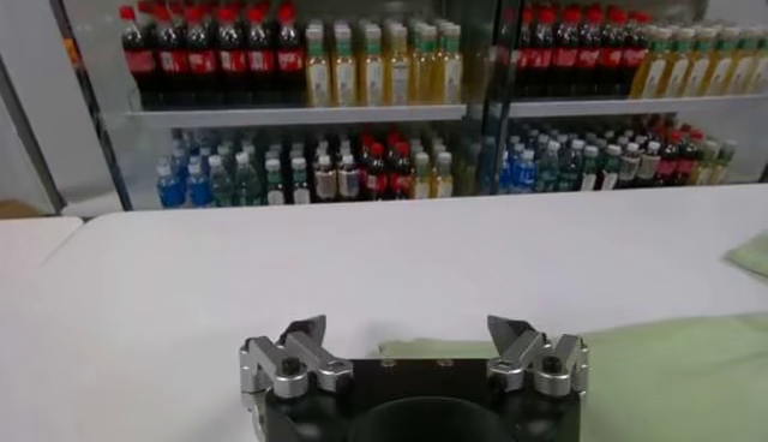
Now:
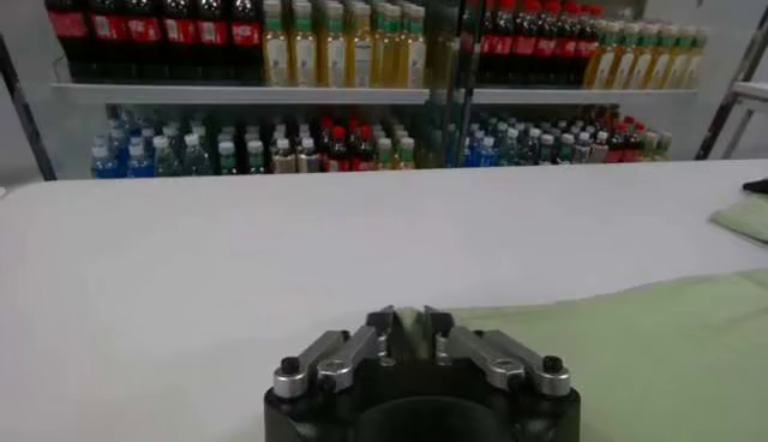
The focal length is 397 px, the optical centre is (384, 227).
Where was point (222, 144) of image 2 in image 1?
[269, 162]
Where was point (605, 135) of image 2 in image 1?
[657, 145]
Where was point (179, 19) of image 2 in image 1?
[232, 51]
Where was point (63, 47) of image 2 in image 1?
[135, 81]
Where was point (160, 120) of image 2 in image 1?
[216, 139]
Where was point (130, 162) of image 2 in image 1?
[189, 179]
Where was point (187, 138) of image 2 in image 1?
[238, 157]
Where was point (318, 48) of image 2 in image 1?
[357, 70]
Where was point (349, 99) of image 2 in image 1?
[387, 116]
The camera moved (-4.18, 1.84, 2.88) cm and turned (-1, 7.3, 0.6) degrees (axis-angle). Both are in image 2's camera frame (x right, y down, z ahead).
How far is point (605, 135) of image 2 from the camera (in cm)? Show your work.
Same point in image 1: (657, 145)
Lens distortion: small
With the camera's turn undone = (657, 145) rotated by (1, -7.3, -0.6) degrees = (588, 142)
Disparity in x = 588 - 605 = -17 px
Pixels from centre = 588 - 384 = 204 px
Depth = (focal length × move right - pixels from centre × move ahead) / disparity = (397 × (-4.18) - 204 × 2.88) / (-17) = (-1659.46 - 587.52) / (-17) = -2246.98 / (-17) = 132.2 cm
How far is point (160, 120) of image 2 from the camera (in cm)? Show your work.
Same point in image 1: (216, 139)
Lens distortion: small
With the camera's turn undone = (216, 139) rotated by (1, -7.3, -0.6) degrees = (151, 128)
Disparity in x = 151 - 160 = -9 px, too small to triangulate
Depth ≈ 111.8 cm
